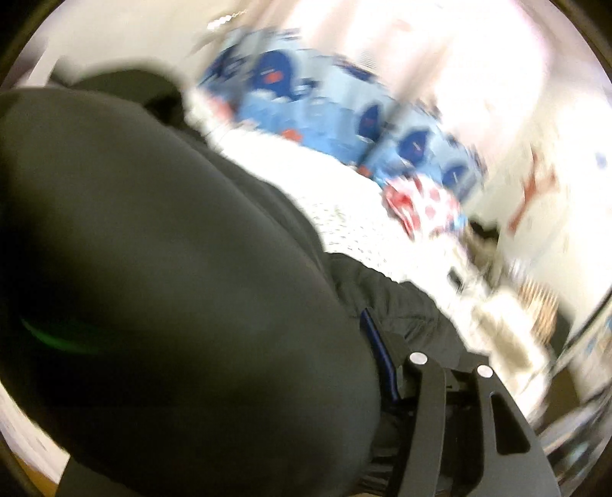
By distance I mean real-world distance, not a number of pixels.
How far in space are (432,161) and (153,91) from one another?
1.281 metres

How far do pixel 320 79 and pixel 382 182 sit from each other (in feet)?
1.810

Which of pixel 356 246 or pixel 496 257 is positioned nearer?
pixel 356 246

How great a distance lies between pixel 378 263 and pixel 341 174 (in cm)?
46.1

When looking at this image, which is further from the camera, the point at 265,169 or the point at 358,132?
the point at 358,132

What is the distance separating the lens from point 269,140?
0.927 meters

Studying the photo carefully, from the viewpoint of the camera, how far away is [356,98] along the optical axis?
2.903ft

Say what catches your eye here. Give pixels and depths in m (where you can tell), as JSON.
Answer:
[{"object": "dotted sheet", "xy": [344, 214], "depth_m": 0.759}, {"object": "jacket", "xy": [160, 268]}]

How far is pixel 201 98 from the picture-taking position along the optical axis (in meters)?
0.785

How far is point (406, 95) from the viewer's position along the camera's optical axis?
885 millimetres

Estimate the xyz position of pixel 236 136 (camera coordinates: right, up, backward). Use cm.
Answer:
(-28.4, 47.5, -83.1)

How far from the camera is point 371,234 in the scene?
2.401ft

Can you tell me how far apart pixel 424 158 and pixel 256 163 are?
0.825m

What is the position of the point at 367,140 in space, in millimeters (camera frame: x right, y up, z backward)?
(297, 565, -1040)

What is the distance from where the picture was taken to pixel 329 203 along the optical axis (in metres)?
0.774

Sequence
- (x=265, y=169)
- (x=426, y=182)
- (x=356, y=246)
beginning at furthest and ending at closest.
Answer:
(x=426, y=182) > (x=265, y=169) > (x=356, y=246)

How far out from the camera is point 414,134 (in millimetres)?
909

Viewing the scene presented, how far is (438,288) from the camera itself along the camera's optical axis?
0.677 metres
